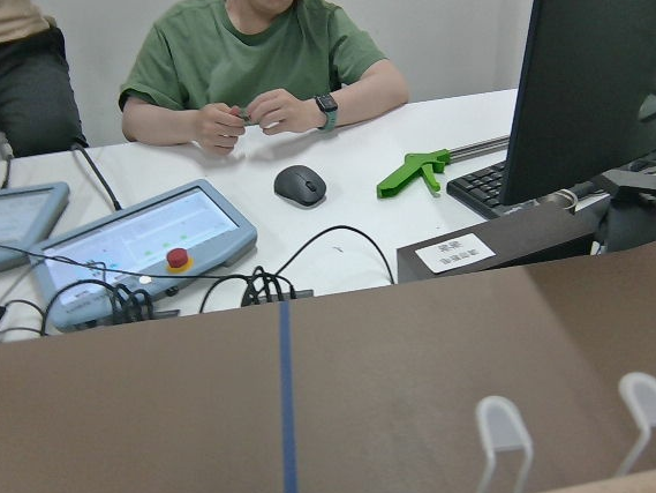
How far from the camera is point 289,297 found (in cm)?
65.4

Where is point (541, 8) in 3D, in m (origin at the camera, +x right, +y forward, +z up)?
(0.180, 0.446, 0.200)

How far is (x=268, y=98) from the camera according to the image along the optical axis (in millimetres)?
961

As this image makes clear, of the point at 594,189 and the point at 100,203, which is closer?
the point at 594,189

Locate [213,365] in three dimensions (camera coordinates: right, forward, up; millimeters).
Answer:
(-110, 515, -114)

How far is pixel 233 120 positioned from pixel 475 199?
45.3 cm

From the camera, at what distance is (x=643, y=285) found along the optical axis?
50.1cm

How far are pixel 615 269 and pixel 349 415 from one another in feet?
0.982

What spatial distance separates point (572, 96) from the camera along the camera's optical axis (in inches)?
20.23

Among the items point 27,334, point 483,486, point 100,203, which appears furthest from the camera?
point 100,203

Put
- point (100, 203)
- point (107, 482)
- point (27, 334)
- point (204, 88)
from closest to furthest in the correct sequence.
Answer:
point (107, 482) → point (27, 334) → point (100, 203) → point (204, 88)

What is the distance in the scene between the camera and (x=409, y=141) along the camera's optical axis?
3.400ft

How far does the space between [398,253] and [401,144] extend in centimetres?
42.5

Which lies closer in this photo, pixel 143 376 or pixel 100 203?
pixel 143 376

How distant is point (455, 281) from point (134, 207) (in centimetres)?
58.9

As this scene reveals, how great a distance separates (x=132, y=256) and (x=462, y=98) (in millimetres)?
757

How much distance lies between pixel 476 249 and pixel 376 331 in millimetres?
200

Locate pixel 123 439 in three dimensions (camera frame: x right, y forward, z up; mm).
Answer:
(-177, 464, -167)

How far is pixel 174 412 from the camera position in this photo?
1.566 feet

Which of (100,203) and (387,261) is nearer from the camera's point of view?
(387,261)

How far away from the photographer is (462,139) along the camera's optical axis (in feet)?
3.296

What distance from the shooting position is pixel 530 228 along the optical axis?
25.81 inches

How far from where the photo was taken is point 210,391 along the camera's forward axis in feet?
1.607
